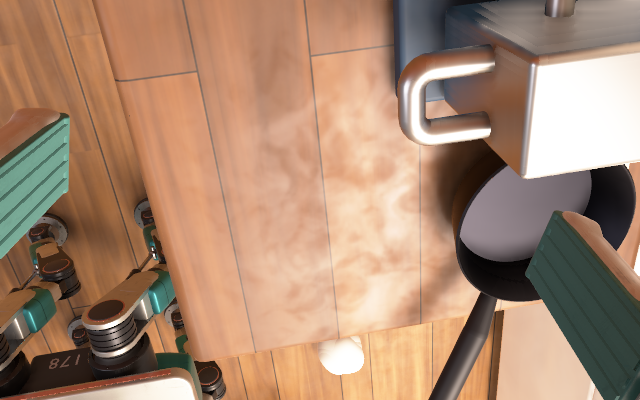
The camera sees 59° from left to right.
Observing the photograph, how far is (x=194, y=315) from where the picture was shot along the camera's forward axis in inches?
19.83

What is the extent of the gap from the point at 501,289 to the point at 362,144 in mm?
179

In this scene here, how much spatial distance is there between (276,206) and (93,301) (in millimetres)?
1238

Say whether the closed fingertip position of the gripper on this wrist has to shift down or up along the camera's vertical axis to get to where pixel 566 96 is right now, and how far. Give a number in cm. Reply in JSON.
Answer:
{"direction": "up", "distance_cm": 5.1}

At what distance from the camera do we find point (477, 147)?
462mm

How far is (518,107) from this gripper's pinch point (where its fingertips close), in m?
0.165

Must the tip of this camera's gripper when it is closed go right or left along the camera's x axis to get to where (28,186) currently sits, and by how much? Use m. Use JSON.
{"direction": "left", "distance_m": 0.070}

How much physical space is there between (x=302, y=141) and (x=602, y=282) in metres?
0.312

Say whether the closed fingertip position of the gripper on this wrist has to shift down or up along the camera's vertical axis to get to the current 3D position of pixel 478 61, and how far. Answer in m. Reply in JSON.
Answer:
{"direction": "up", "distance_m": 0.075}

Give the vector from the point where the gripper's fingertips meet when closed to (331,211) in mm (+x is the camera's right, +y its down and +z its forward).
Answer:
(11, 10, 299)

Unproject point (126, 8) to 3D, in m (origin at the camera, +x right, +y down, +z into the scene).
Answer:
(-0.127, -0.125, 0.372)

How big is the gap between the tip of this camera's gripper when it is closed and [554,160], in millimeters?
179

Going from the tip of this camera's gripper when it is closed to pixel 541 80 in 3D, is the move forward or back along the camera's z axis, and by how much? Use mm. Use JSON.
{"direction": "forward", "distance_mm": 103}

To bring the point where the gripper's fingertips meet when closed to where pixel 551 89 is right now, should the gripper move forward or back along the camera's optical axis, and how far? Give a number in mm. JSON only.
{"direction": "forward", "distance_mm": 106}

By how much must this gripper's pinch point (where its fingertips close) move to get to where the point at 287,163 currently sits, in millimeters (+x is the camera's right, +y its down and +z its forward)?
(-24, -28, 272)

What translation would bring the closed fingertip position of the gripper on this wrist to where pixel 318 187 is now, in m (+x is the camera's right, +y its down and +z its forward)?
(0.001, -0.010, 0.286)

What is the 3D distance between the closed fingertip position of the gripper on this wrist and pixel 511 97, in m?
0.171

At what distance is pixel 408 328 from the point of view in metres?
1.743

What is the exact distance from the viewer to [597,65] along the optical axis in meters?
0.276

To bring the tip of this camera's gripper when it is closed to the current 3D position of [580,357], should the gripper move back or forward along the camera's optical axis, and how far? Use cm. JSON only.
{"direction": "back", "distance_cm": 2.4}
